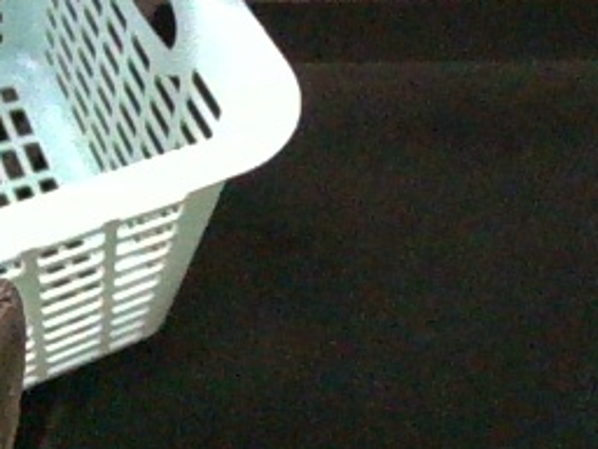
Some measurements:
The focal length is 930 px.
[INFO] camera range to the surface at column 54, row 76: 576 mm
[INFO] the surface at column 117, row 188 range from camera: 305 mm
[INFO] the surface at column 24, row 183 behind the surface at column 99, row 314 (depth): 102 mm
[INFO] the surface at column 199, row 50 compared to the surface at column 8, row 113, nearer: The surface at column 199, row 50
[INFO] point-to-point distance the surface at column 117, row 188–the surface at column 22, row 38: 313 mm
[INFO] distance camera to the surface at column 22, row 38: 577 mm
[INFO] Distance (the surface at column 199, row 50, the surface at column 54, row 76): 234 mm
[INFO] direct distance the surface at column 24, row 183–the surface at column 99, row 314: 136 mm
